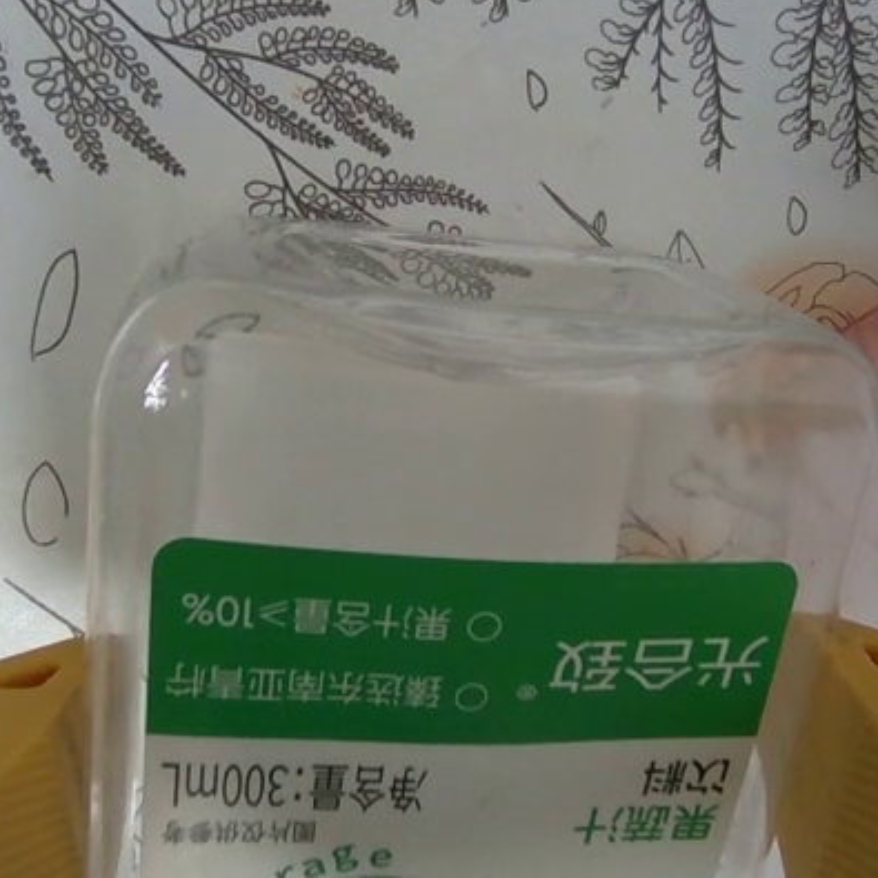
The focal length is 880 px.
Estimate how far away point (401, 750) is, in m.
0.07
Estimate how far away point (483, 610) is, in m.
0.07
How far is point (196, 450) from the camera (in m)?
0.07
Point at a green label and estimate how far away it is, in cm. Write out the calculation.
Position in the image: (276, 643)
Edge pixels: (152, 635), (776, 662)
Size in pixels = √((776 - 152)² + (662 - 635)²) = 625 px
Actual size ≈ 5.3 cm
Depth = focal length · actual size / size in pixels = 880 · 5.3 / 625 = 7.5 cm
